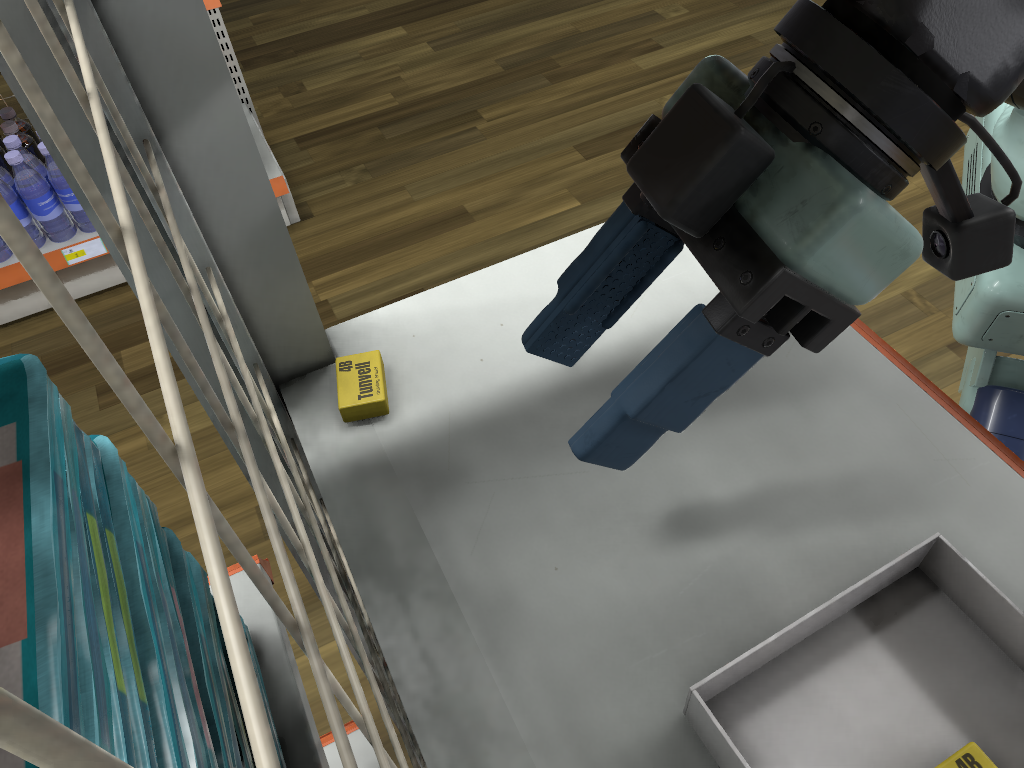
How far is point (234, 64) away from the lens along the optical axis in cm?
204.7

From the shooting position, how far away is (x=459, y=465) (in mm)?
363

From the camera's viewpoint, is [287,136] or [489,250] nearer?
[489,250]

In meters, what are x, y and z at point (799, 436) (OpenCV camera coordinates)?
(0.133, 0.024, 0.360)

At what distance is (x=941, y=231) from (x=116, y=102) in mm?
307

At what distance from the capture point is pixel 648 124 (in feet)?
0.96

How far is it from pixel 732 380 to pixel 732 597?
0.09 m

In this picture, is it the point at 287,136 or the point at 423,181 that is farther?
the point at 287,136

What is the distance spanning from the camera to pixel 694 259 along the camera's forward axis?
443 millimetres

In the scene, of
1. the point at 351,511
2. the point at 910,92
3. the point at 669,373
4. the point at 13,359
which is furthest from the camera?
the point at 351,511

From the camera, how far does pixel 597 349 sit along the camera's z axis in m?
0.40

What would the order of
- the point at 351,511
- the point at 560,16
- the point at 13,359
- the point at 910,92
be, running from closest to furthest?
the point at 910,92
the point at 13,359
the point at 351,511
the point at 560,16

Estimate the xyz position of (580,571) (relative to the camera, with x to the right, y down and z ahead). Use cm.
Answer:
(2.8, 7.8, 32.4)

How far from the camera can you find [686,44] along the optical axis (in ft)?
8.11

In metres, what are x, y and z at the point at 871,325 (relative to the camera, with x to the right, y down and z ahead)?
(0.758, -0.123, 1.645)

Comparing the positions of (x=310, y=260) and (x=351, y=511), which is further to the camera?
(x=310, y=260)

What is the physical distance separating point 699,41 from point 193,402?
188.9 cm

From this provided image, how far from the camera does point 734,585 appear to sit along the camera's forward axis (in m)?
0.32

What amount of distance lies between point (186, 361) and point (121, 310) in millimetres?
1889

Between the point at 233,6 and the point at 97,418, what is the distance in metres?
1.96

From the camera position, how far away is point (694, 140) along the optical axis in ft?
0.79

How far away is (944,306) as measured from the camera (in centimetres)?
166.4

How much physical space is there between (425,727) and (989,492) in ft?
0.83
